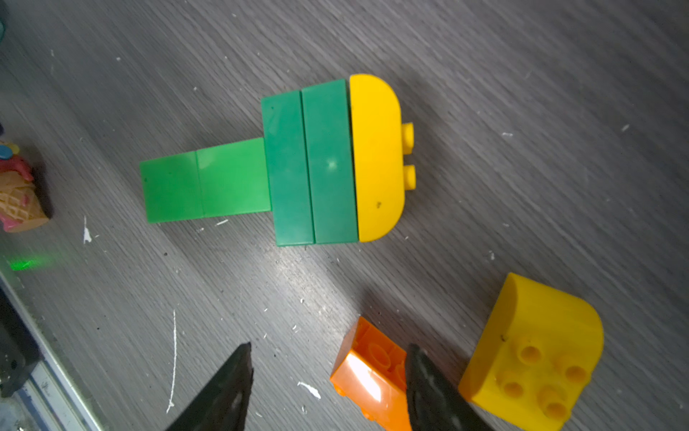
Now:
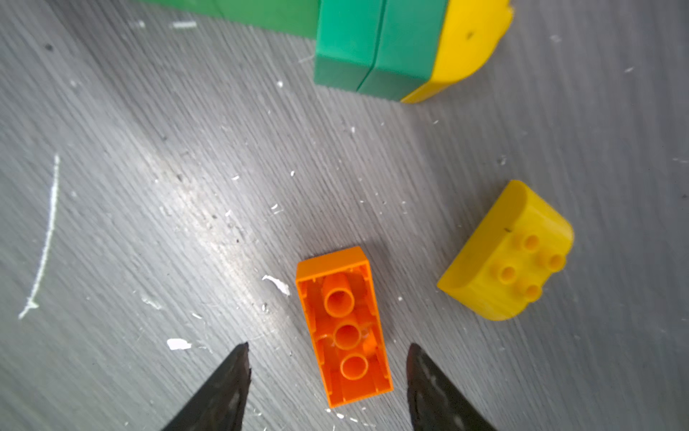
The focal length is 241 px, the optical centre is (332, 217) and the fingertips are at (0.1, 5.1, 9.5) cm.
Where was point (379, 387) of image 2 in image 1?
out of view
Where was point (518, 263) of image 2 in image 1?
[523, 378]
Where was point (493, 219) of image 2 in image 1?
[494, 320]
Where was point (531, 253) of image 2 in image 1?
[536, 366]
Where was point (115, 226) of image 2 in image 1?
[205, 351]
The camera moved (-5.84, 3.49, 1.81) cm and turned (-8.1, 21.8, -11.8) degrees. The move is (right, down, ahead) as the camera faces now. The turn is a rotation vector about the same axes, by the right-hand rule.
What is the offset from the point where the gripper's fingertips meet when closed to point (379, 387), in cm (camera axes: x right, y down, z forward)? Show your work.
Same point in image 1: out of view, so can't triangulate
Estimated depth ~ 11.4 cm
Right of the camera ~ 2.2 cm
Down from the camera ~ 7.5 cm
From the fingertips = (right, down, depth) - fingertips = (2.2, 7.5, 11.4) - (0.1, 5.1, 9.5) = (2.1, 2.4, 1.9) cm
If I closed now, would that point be between the fingertips? no
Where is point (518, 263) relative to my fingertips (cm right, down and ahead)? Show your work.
Same point in image 1: (523, 378)
Lens distortion: small
Without the rotation = (523, 378) rotated by (8.1, -21.8, 11.8) degrees = (372, 331)
Shift in x = 372 - 518 = -146 px
Pixels from centre = 372 - 332 = 40 px
Depth = (focal length * move right - pixels from centre * move ahead) / shift = (241 * (-5.84) - 40 * 1.81) / (-146) = (-1407.44 - 72.4) / (-146) = -1479.84 / (-146) = 10.1 cm
Right of the camera = (x - centre x) * depth / focal length = (518 - 332) * 10.1 / 241 = 7.8 cm
Down from the camera = (y - centre y) * depth / focal length = (263 - 217) * 10.1 / 241 = 1.9 cm
From the fingertips = (right, down, depth) - fingertips = (7.8, 1.9, 10.1) - (0.1, 5.1, 9.5) = (7.7, -3.2, 0.6) cm
If I closed now, would that point be between the fingertips? no
